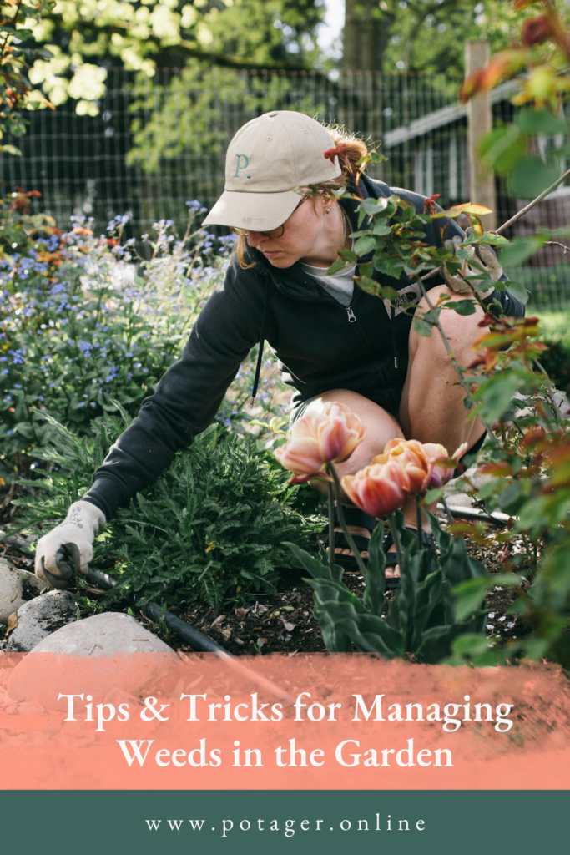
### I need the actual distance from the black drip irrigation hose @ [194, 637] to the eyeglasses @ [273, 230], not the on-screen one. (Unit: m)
Around 0.67 metres.

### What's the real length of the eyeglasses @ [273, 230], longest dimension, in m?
Around 0.13 metres.

